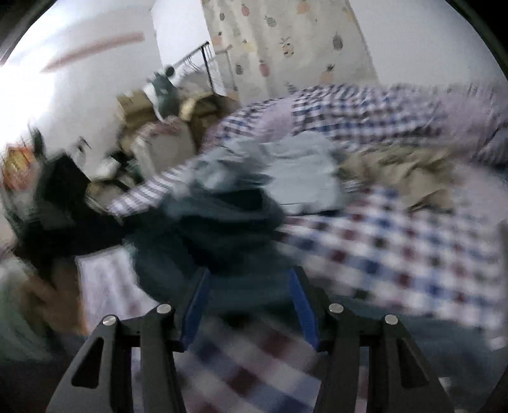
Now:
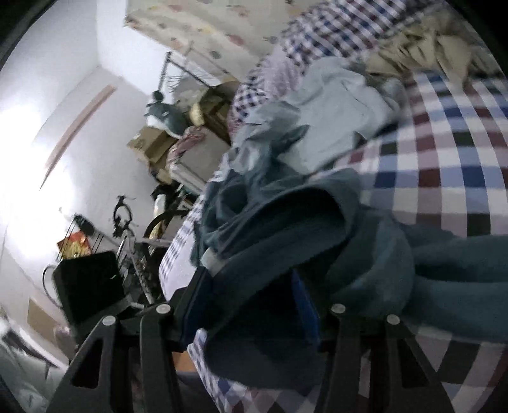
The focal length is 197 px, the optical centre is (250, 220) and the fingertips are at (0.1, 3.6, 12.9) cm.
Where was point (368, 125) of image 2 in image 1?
[316, 203]
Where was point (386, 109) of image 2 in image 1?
[336, 199]
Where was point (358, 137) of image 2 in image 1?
[303, 208]
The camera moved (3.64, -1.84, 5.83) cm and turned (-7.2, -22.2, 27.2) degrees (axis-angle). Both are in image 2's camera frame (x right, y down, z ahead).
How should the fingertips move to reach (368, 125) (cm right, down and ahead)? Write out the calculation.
Same point in image 1: (316, 203)
Lens distortion: too large to triangulate
Estimated depth ≈ 20.2 cm
Right of the camera ≈ 15.7 cm
Down from the camera ≈ -12.7 cm
From the fingertips = (right, down, depth) − fingertips = (15.7, -12.7, 20.2) − (0.1, 3.6, 12.9) = (15.6, -16.3, 7.3) cm
Between the fingers? no
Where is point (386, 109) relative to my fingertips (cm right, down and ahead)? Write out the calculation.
Same point in image 1: (336, 199)
Lens distortion: too large to triangulate
Estimated depth ≈ 17.3 cm
Right of the camera ≈ 17.2 cm
Down from the camera ≈ -14.1 cm
From the fingertips = (right, down, depth) − fingertips = (17.2, -14.1, 17.3) − (0.1, 3.6, 12.9) = (17.1, -17.7, 4.4) cm
Between the fingers? no
